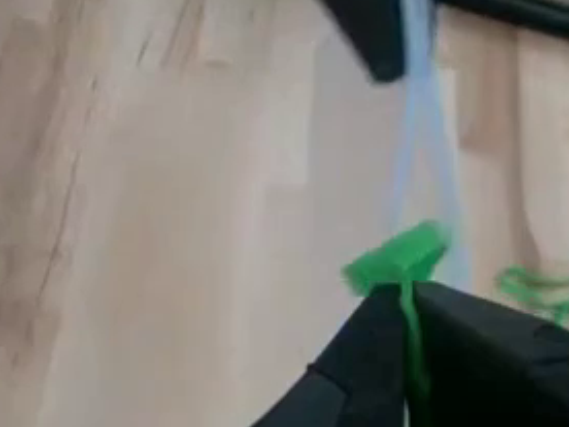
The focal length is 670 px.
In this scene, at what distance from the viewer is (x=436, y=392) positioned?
0.243 feet

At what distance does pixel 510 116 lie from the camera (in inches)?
18.22

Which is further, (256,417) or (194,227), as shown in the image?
(194,227)

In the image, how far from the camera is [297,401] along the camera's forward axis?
0.069 metres

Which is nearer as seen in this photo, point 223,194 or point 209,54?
point 223,194

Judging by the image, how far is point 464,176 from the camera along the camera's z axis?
1.417 ft

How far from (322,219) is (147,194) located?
10.0 cm

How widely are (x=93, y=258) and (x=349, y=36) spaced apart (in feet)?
0.801

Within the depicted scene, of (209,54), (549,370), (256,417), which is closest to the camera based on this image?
(549,370)

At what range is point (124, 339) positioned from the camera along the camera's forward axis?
0.340 m

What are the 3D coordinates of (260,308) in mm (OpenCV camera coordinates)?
(-12, 51, 362)

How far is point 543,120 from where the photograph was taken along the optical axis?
469 mm

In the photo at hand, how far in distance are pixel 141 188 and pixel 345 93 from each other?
5.79 inches

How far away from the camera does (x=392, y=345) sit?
8.1cm

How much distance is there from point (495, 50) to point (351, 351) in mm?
454

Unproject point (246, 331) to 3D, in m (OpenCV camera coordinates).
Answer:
(-0.019, 0.062, 0.356)

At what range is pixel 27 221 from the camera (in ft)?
1.149

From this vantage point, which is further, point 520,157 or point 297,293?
point 520,157

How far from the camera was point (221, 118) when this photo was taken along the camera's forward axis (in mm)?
402

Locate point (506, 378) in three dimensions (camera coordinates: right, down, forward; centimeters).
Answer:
(2.3, 1.7, 6.7)

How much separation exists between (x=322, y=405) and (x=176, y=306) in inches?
11.53

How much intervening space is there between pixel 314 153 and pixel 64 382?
0.616 ft

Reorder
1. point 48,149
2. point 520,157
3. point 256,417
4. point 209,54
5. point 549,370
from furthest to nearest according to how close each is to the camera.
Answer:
point 520,157 → point 209,54 → point 48,149 → point 256,417 → point 549,370
